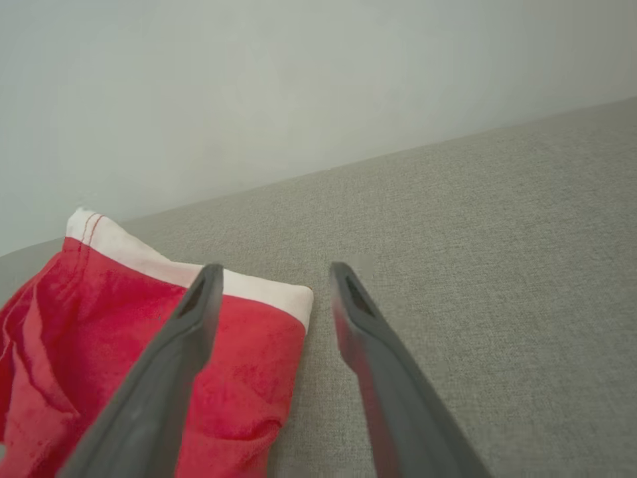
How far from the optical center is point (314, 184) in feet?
1.061

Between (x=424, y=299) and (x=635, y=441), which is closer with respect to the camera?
(x=635, y=441)

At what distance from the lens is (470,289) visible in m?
0.183

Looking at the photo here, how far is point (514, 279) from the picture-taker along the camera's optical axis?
0.595ft

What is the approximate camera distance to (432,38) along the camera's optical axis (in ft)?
1.302

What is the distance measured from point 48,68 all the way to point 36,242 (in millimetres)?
406

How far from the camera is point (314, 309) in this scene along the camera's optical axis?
199 millimetres

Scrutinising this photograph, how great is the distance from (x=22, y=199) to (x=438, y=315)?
2.502 feet

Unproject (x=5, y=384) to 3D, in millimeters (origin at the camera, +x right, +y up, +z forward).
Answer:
(-157, -73, 140)

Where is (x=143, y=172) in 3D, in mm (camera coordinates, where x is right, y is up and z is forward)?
(-293, 111, 529)

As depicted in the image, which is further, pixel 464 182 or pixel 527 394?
pixel 464 182

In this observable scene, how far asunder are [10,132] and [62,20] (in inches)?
9.10

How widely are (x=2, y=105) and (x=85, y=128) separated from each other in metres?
0.137

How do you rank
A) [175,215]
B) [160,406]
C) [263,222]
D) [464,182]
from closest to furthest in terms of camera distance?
[160,406]
[464,182]
[263,222]
[175,215]

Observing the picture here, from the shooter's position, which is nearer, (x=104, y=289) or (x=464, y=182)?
(x=104, y=289)

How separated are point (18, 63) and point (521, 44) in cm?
65.3

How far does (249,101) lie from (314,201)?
0.237m

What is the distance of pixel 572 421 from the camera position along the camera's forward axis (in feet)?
0.418

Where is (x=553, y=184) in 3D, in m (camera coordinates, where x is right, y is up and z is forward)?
(0.158, 0.036, 0.233)

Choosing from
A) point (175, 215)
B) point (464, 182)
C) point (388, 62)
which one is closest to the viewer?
point (464, 182)

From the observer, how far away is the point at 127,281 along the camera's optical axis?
0.176 m

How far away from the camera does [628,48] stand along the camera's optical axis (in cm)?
38.6

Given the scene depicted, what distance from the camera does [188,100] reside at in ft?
1.489
